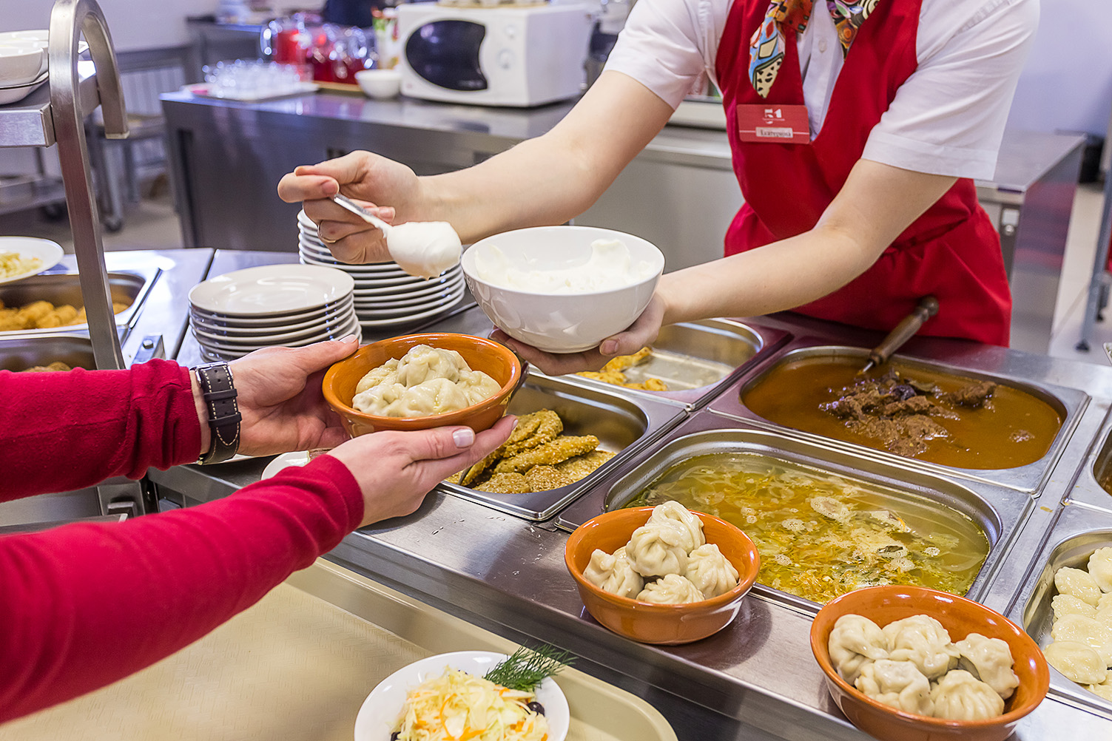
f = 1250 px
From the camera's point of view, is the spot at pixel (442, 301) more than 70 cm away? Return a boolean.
True
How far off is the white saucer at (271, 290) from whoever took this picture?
Around 138.3 cm.
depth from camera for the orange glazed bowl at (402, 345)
Around 106.7 cm.
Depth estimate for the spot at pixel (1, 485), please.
Around 94.3 cm.
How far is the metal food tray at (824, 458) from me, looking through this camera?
Around 117.9 cm.
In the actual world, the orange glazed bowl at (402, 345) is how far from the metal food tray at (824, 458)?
Around 41.3 cm.
